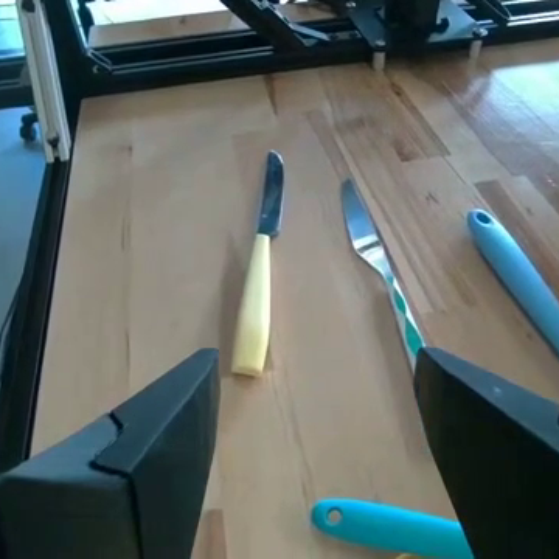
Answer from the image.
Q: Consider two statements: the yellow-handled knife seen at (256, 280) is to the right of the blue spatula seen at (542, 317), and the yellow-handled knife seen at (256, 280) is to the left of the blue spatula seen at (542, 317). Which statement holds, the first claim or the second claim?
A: the second claim
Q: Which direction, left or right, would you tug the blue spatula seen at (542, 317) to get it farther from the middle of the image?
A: right
